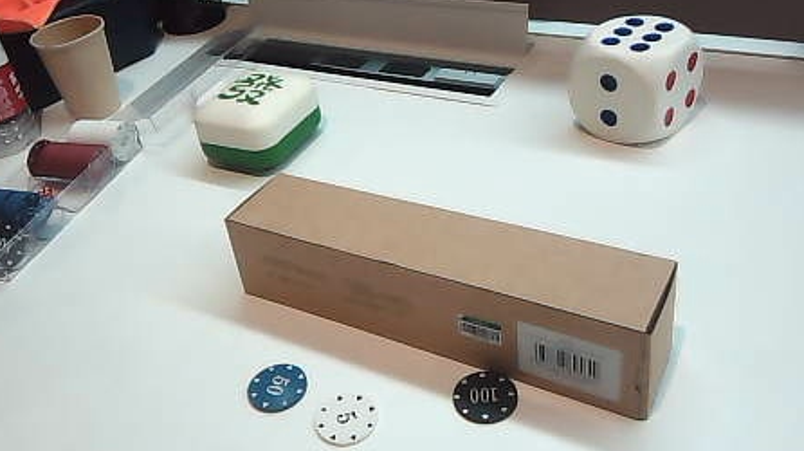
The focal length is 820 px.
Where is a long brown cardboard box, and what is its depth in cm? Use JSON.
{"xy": [453, 289], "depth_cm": 48.5}
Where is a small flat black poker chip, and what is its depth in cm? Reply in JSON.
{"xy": [485, 397], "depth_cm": 48.8}
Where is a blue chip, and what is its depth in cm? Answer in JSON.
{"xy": [280, 388], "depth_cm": 52.1}
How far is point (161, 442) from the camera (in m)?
0.502
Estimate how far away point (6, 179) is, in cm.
80.0
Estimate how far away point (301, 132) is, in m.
0.751
